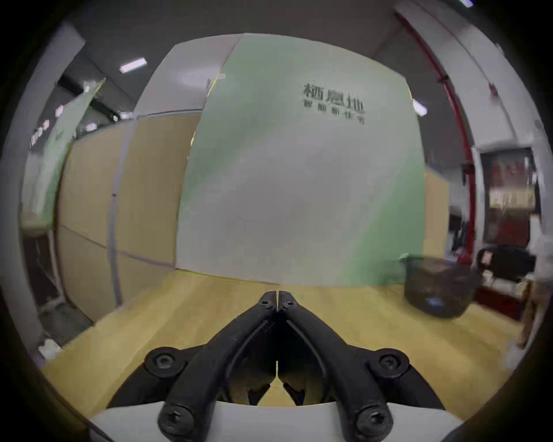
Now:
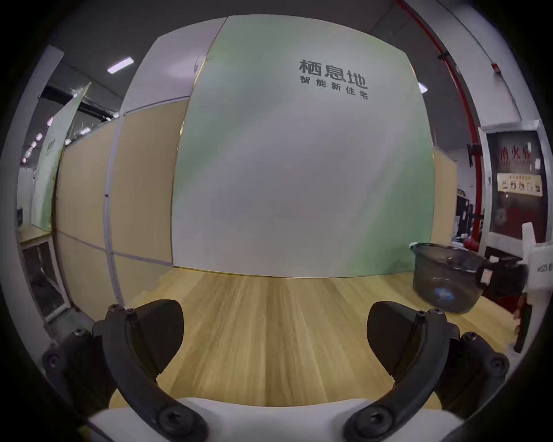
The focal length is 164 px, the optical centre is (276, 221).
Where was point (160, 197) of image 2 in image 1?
[167, 201]
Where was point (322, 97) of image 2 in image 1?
[322, 120]
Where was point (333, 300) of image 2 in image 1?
[327, 306]
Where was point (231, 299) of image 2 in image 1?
[231, 300]
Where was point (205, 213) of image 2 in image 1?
[210, 220]
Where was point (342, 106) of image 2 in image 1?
[341, 129]
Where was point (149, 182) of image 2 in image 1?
[158, 187]
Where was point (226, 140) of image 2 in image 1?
[234, 154]
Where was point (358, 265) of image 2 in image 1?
[351, 276]
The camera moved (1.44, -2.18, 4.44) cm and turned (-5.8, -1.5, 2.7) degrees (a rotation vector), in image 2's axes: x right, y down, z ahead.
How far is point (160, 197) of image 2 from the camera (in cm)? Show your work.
Same point in image 1: (167, 201)
Lens distortion: too large to triangulate
Depth by eye ≈ 49.2 cm
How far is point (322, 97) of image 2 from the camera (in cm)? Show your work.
Same point in image 1: (322, 120)
Lens distortion: too large to triangulate
Depth by eye ≈ 48.8 cm
